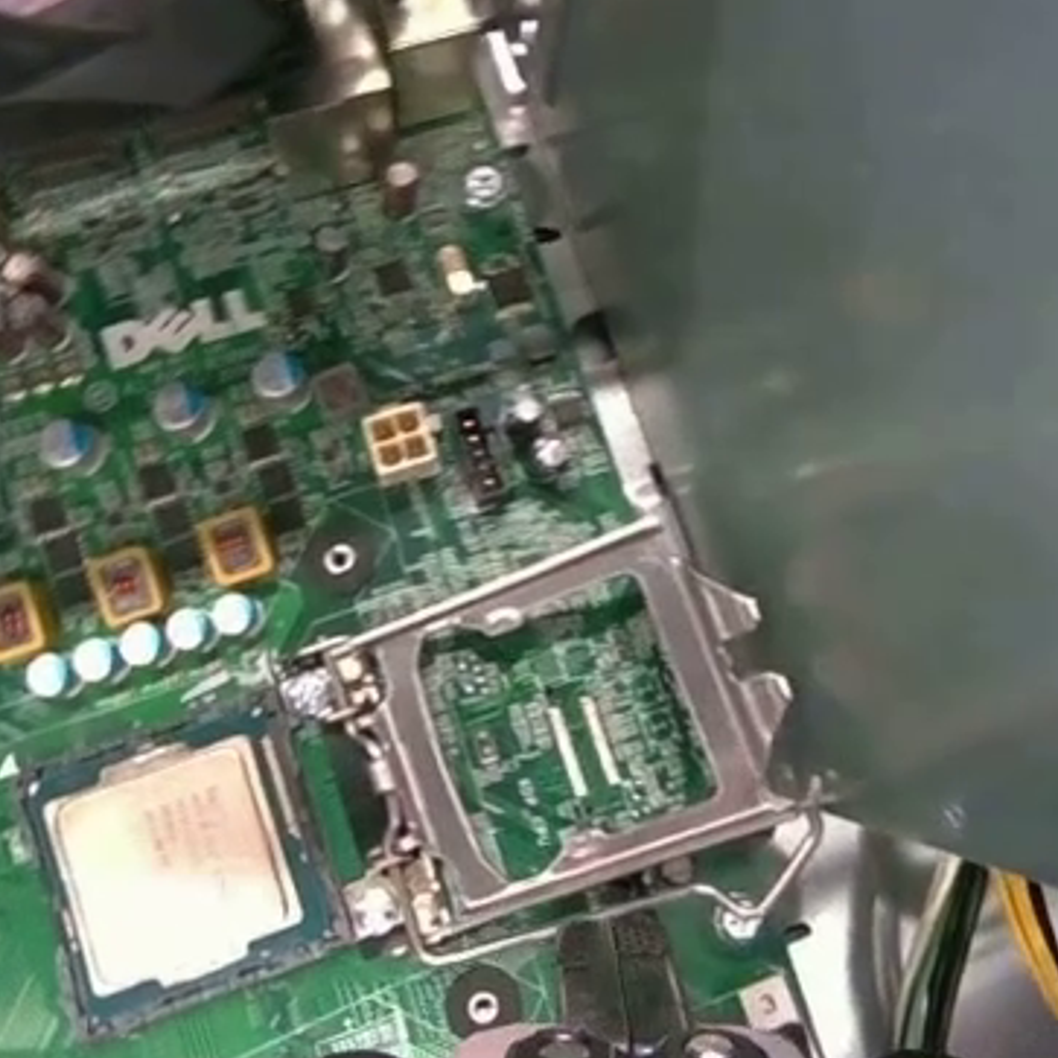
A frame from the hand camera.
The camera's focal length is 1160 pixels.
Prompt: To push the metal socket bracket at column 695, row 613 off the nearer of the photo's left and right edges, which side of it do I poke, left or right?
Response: Left

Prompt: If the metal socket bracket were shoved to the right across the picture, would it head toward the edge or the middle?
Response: The edge

